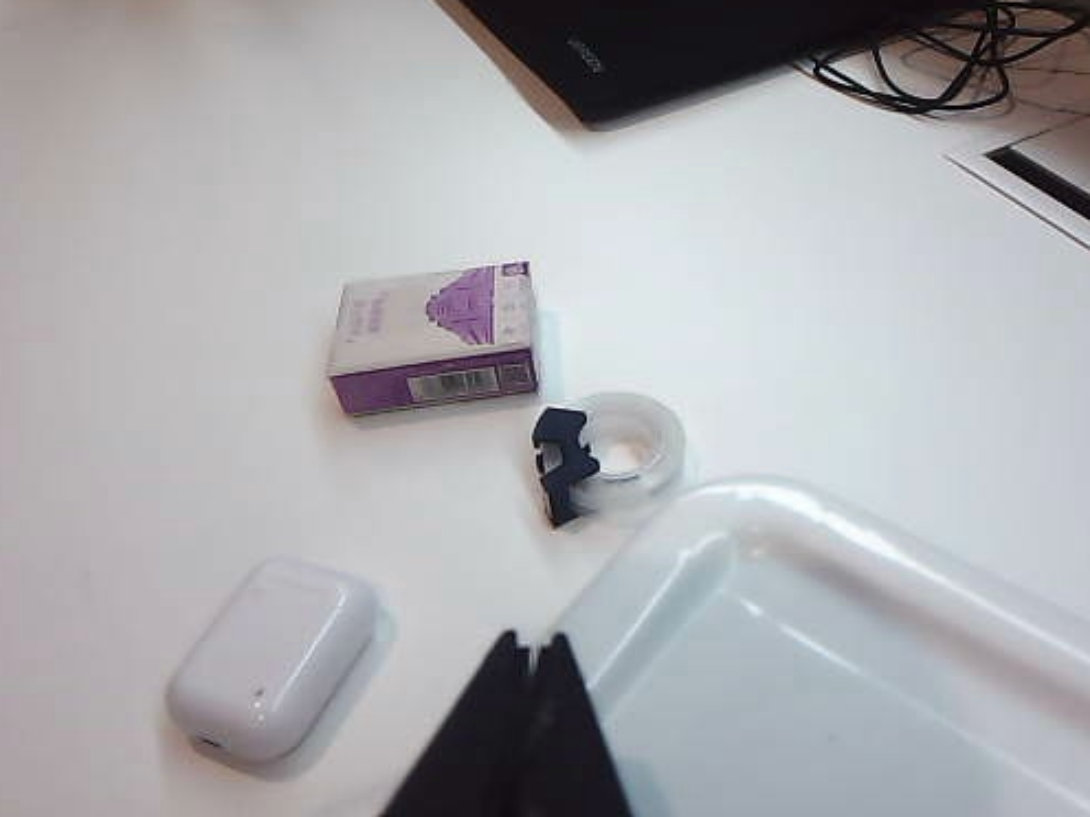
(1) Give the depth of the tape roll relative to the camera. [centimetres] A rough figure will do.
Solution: That's 34 cm.
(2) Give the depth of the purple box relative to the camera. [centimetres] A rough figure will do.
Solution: That's 36 cm.
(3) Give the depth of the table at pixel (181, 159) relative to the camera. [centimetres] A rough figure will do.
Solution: That's 54 cm.
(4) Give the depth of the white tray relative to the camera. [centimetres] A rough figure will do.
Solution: That's 27 cm.
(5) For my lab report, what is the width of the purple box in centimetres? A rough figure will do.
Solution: That'd be about 8 cm.
